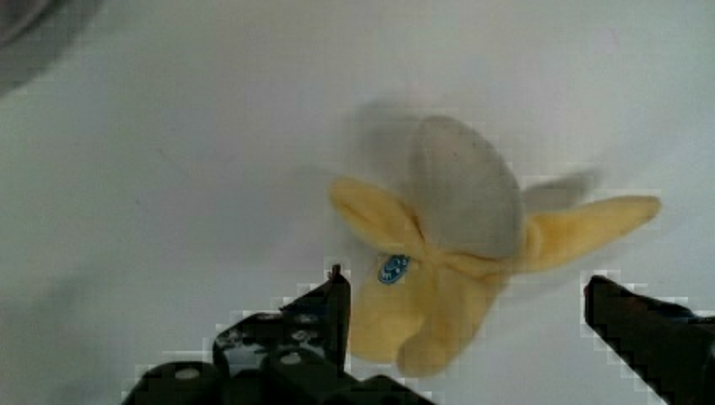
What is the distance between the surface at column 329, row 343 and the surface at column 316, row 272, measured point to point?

4.3 in

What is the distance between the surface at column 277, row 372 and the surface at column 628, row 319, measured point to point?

4.0 in

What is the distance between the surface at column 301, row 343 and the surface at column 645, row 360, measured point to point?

3.6 in

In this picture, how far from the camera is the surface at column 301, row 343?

4.4 in

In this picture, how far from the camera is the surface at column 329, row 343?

4.5 in

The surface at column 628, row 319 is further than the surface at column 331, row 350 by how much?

1.2 in

